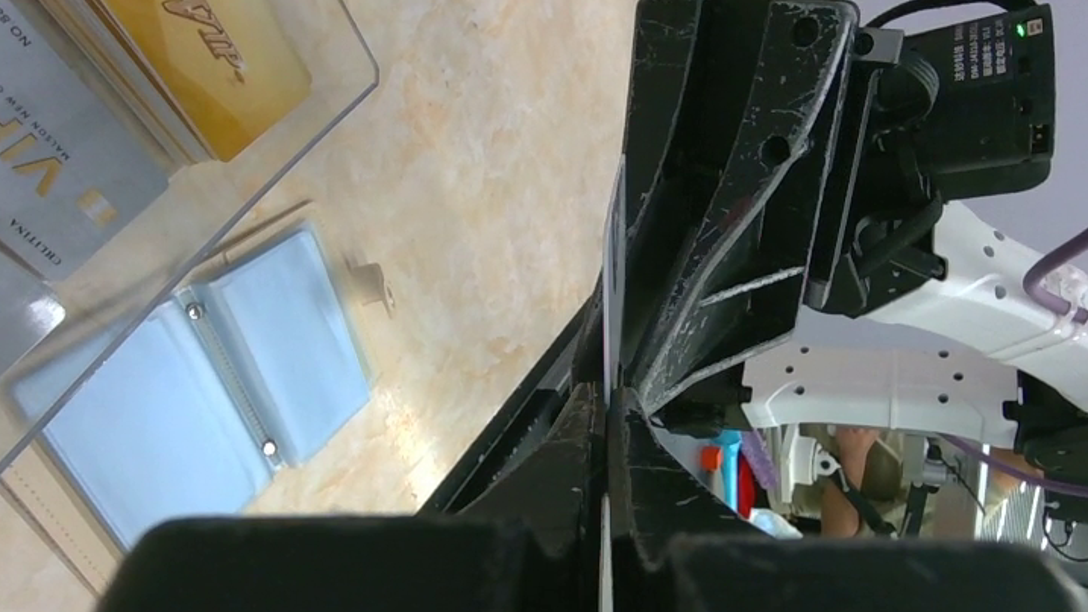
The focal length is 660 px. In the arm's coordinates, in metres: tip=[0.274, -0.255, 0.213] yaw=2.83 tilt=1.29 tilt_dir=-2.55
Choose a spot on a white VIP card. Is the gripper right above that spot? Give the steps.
White VIP card: at (59, 175)
Where the gripper would land: (101, 367)
Offset right in the image ≈ -0.018 m
Offset up in the image ≈ 0.065 m
Image right, in the arm's axes = (cos(yaw), sin(yaw)) = (cos(2.83), sin(2.83)) = (-0.952, 0.307)
Image up, in the arm's axes = (-sin(yaw), cos(yaw)) = (-0.307, -0.952)
Move = offset right × image right + offset up × image up = -0.018 × (-0.952, 0.307) + 0.065 × (-0.307, -0.952) = (-0.003, -0.067) m
New position = tip + move = (0.274, -0.255) + (-0.003, -0.067) = (0.271, -0.322) m
Distance to move = √((-0.003)² + (-0.067)²) = 0.067 m
Lined up (within 0.02 m)? 0.067 ≥ 0.02, so no
